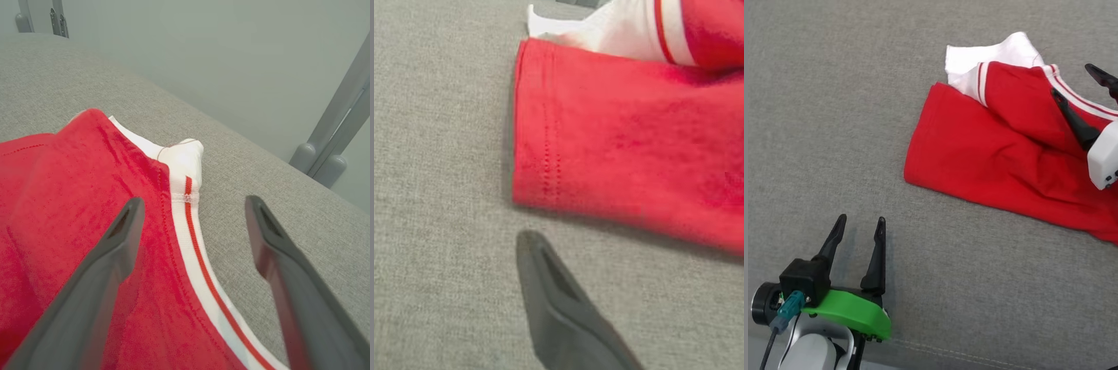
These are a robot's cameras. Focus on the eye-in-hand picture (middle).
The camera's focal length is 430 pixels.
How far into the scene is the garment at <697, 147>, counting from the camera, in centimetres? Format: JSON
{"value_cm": 20.9}

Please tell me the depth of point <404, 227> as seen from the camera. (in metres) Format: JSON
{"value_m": 0.156}

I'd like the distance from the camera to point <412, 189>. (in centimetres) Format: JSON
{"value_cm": 17.1}

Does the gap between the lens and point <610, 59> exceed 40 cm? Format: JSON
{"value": false}

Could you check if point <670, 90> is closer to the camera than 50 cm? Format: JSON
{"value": true}

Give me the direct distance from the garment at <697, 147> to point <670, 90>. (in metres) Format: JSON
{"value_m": 0.034}

